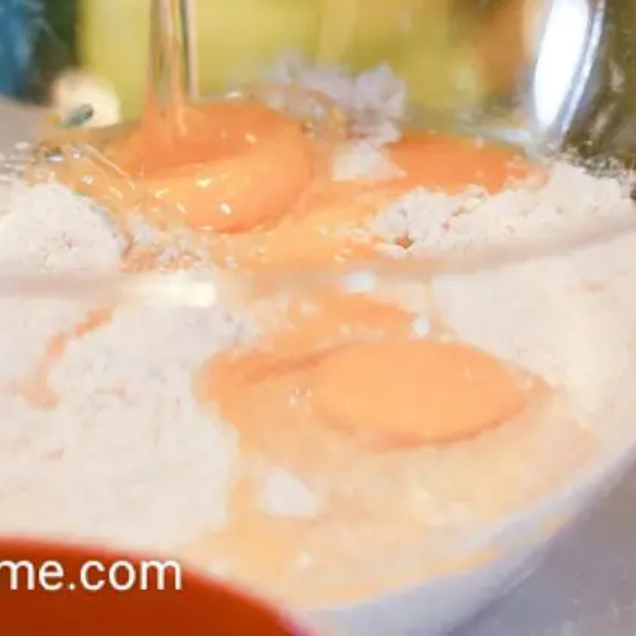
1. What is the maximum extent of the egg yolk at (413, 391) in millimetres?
42 mm
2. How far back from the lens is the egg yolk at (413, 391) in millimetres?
513 mm
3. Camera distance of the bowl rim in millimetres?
458 mm
